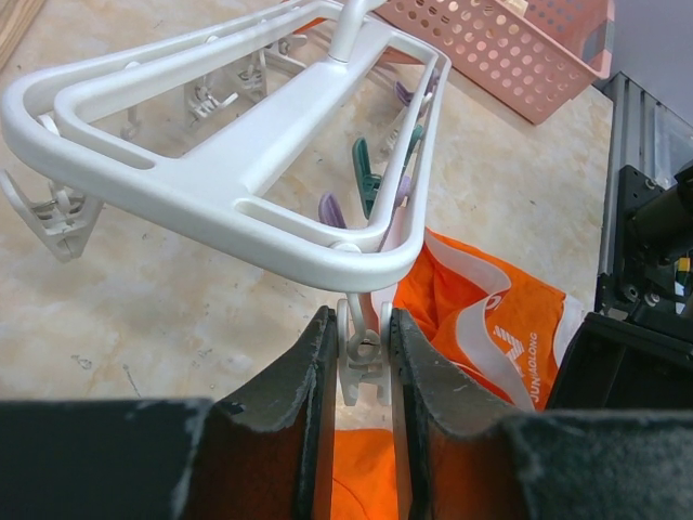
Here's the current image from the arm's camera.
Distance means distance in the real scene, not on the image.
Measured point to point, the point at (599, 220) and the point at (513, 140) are 121 millimeters apart.
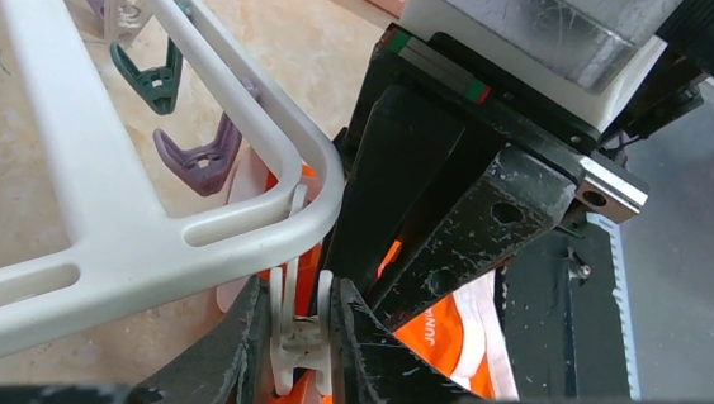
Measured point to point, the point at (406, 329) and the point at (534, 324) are 126 millimeters apart.
